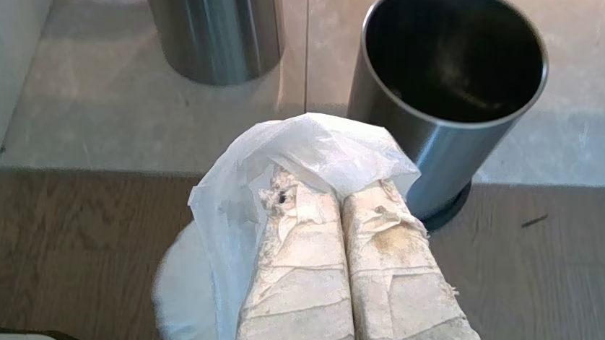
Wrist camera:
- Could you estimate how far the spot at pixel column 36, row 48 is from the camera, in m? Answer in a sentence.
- Measured from the camera, the spot at pixel column 36, row 48 is 0.893 m away.
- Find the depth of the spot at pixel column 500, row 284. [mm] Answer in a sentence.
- Looking through the camera, the spot at pixel column 500, row 284 is about 725 mm away.
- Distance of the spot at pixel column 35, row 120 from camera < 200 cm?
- yes
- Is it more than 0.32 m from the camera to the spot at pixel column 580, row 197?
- yes
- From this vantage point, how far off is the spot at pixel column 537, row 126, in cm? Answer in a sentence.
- The depth of the spot at pixel column 537, row 126 is 84.8 cm.
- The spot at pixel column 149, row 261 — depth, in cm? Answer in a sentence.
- The camera is separated from the spot at pixel column 149, row 261 by 72.4 cm.
